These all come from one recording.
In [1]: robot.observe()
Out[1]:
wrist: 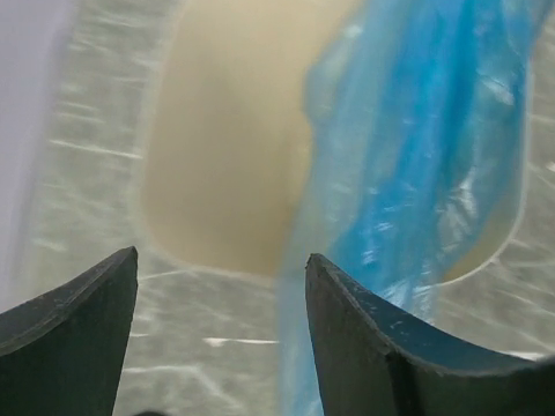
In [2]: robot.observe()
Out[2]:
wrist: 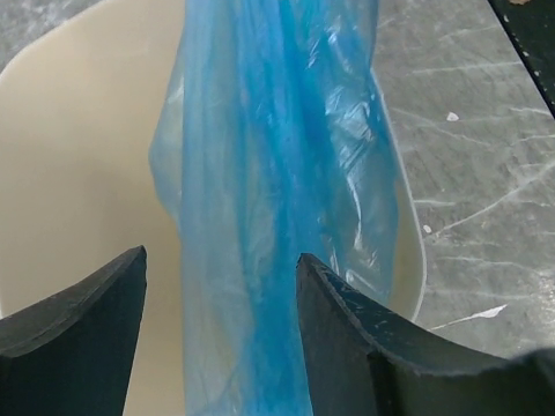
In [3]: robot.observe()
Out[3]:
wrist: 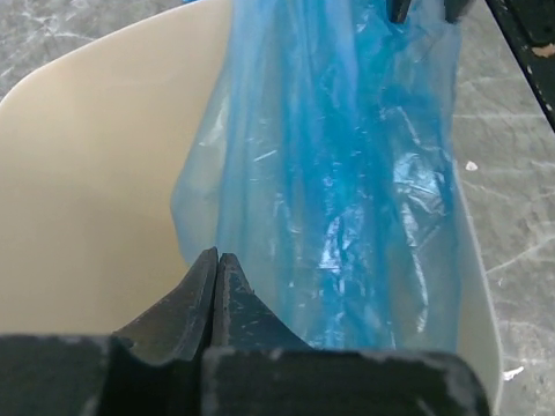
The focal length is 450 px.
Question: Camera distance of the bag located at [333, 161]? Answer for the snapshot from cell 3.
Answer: Roughly 16.0 cm.

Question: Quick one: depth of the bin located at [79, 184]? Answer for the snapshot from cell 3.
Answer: About 23.6 cm.

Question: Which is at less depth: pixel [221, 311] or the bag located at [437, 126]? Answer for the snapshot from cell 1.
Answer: Looks like the bag located at [437, 126].

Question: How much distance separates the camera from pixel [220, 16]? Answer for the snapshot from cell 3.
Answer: Approximately 19.7 cm.

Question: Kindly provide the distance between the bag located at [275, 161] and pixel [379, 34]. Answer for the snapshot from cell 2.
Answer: Looks like 33.5 cm.

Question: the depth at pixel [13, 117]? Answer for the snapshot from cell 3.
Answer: It's about 21.2 cm away.

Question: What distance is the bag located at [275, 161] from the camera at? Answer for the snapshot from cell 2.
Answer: About 18.2 cm from the camera.

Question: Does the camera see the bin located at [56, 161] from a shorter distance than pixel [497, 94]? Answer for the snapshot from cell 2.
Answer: yes

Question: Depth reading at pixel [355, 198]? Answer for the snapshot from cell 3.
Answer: Looks like 15.7 cm.

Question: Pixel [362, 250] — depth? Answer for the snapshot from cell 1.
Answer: Looks like 20.5 cm.

